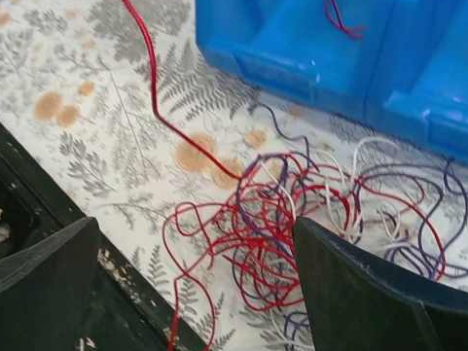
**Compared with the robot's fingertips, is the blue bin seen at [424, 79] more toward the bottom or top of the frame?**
The blue bin seen at [424, 79] is closer to the top edge than the robot's fingertips.

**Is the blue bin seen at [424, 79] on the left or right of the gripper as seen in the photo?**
From what I can see, right.

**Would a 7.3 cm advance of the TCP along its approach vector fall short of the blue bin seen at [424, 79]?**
Yes

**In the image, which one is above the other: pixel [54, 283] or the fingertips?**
In the image, the fingertips are above pixel [54, 283].

